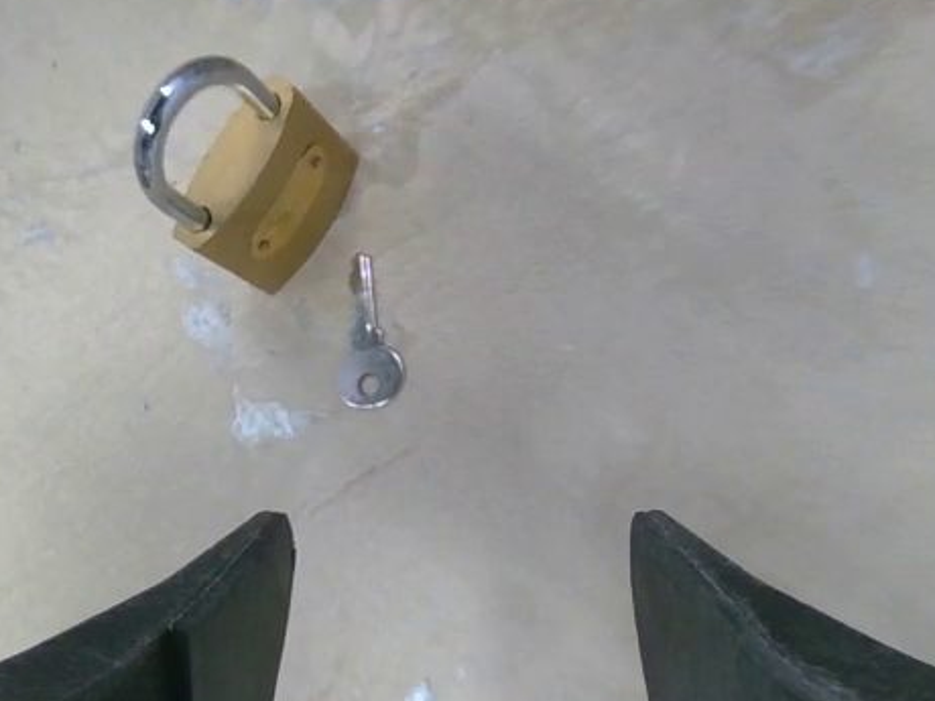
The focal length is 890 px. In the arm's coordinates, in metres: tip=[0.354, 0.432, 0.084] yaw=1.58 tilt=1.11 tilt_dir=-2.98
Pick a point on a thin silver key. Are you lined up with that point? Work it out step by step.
Thin silver key: pixel (372, 368)
Where the gripper would land if it went straight down: (553, 555)
Offset right in the picture ≈ -0.050 m
Offset up in the picture ≈ 0.051 m
Picture right, in the arm's axes = (cos(yaw), sin(yaw)) = (cos(1.58), sin(1.58)) = (-0.009, 1.000)
Picture up, in the arm's axes = (-sin(yaw), cos(yaw)) = (-1.000, -0.009)
Move = offset right × picture right + offset up × picture up = -0.050 × (-0.009, 1.000) + 0.051 × (-1.000, -0.009) = (-0.051, -0.050) m
New position = tip + move = (0.354, 0.432) + (-0.051, -0.050) = (0.303, 0.382) m
Distance to move = √((-0.051)² + (-0.050)²) = 0.071 m
Lined up (within 0.02 m)? 0.071 ≥ 0.02, so no
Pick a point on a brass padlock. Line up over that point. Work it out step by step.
Brass padlock: pixel (271, 181)
Where the gripper would land if it went straight down: (553, 555)
Offset right in the picture ≈ -0.063 m
Offset up in the picture ≈ 0.093 m
Picture right, in the arm's axes = (cos(yaw), sin(yaw)) = (cos(1.58), sin(1.58)) = (-0.009, 1.000)
Picture up, in the arm's axes = (-sin(yaw), cos(yaw)) = (-1.000, -0.009)
Move = offset right × picture right + offset up × picture up = -0.063 × (-0.009, 1.000) + 0.093 × (-1.000, -0.009) = (-0.092, -0.064) m
New position = tip + move = (0.354, 0.432) + (-0.092, -0.064) = (0.262, 0.368) m
Distance to move = √((-0.092)² + (-0.064)²) = 0.112 m
Lined up before the move (within 0.02 m)? 0.112 ≥ 0.02, so no
